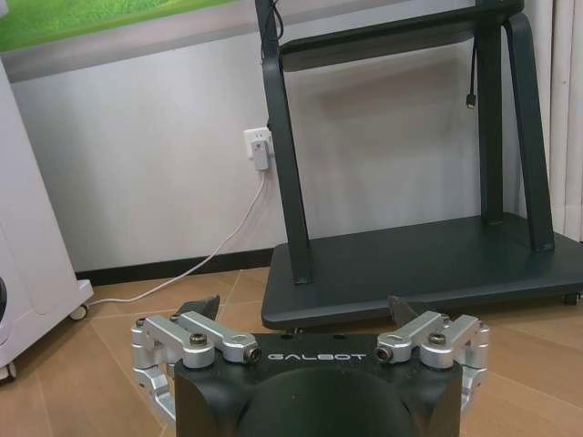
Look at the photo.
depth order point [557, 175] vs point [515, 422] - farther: point [557, 175]
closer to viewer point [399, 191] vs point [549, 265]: point [549, 265]
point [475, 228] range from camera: 94.0cm
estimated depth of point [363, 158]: 104.8cm
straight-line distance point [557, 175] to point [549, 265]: 30.6cm
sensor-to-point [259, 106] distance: 102.9cm
